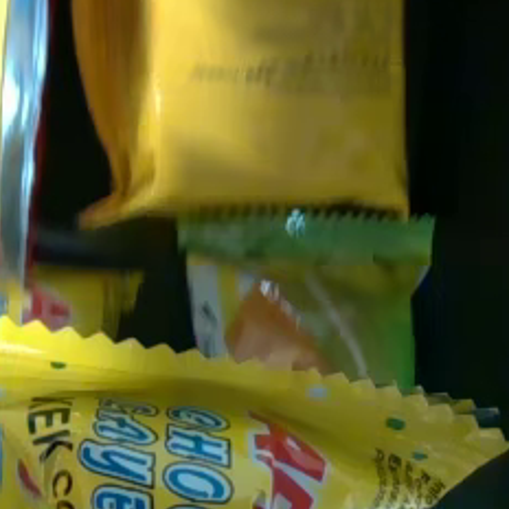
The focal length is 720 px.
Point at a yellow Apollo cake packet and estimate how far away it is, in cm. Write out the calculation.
Location: (240, 44)
Edges: (82, 69), (402, 69)
Size in pixels = 402 − 82 = 320 px
Actual size ≈ 6.3 cm
Distance from the camera = focal length × actual size ÷ size in pixels = 720 × 6.3 ÷ 320 = 14.2 cm
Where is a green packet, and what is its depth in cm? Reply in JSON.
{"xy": [303, 277], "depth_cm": 14.9}
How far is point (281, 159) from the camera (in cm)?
14.2
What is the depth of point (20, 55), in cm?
8.7
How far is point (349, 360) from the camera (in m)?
0.14
